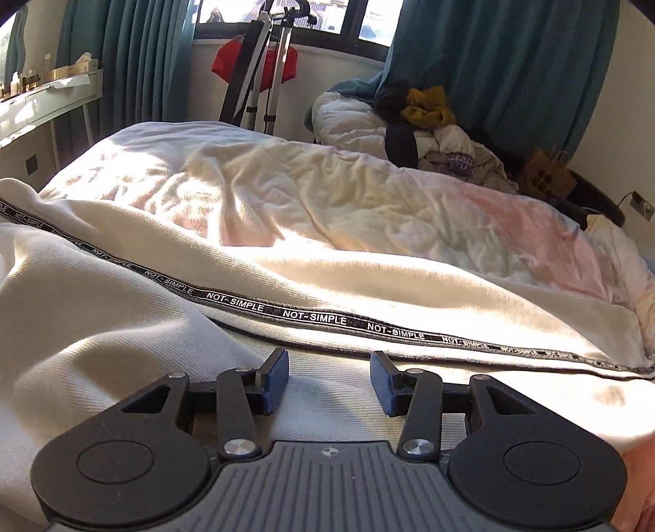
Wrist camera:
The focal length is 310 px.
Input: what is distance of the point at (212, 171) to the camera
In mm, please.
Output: It's about 348 millimeters away.
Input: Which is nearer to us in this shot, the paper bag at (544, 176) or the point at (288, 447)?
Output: I'd say the point at (288, 447).
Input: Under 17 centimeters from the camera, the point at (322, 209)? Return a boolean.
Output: false
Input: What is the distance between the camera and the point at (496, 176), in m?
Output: Roughly 1.05 meters.
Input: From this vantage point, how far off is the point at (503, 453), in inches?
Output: Somewhere near 2 inches.
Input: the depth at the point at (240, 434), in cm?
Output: Roughly 7 centimeters.
